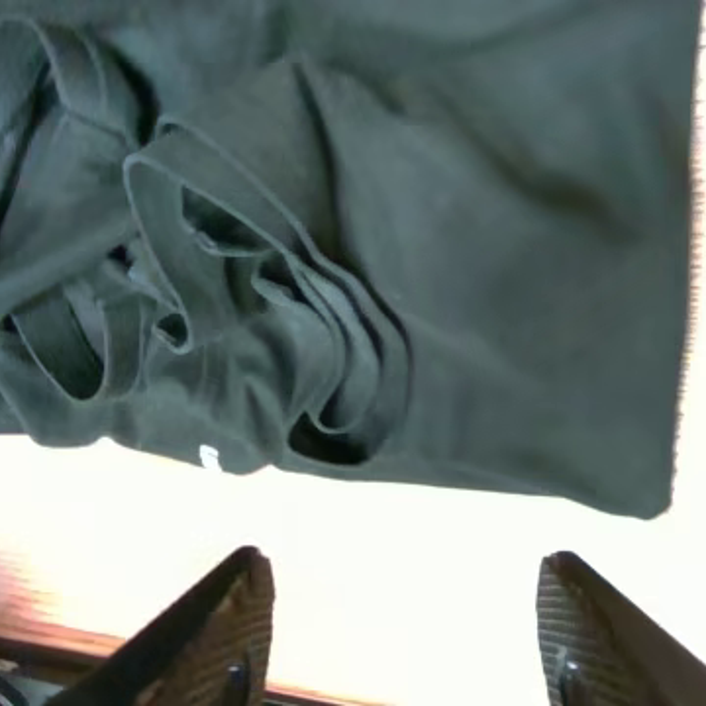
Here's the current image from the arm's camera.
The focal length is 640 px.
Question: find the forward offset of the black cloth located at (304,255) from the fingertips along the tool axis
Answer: around 13.3 centimetres

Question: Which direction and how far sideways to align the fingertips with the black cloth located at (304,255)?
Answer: 3.3 centimetres left

